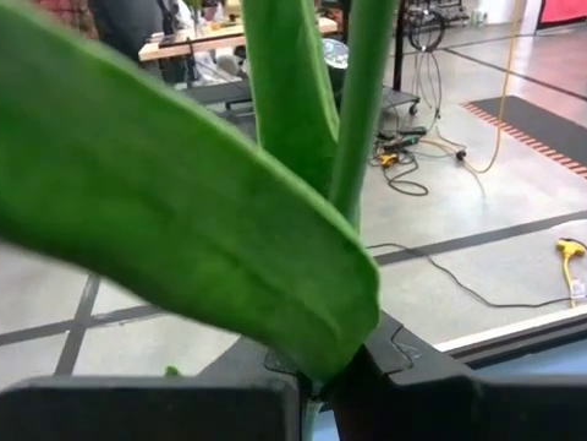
Along the camera's viewing axis, point (318, 146) is 0.09 m out.
Along the camera's viewing axis, point (528, 93) is 3.40 m out.
Along the camera's viewing axis, point (377, 145) is 2.82 m out.
Along the camera's viewing axis, point (130, 320) is 1.66 m out.
Along the camera's viewing axis, point (122, 50) is 4.11 m out.
